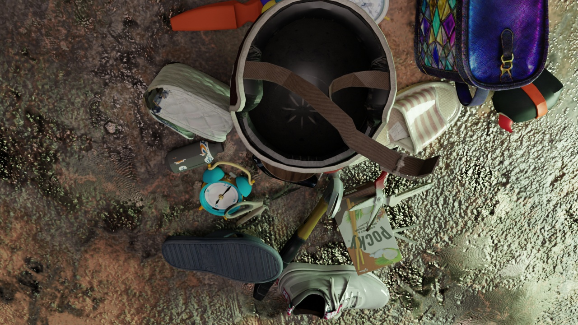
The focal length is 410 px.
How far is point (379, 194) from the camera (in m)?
0.827
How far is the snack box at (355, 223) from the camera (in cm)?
87.4
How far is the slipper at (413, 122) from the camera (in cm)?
76.4
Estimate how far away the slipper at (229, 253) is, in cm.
86.2
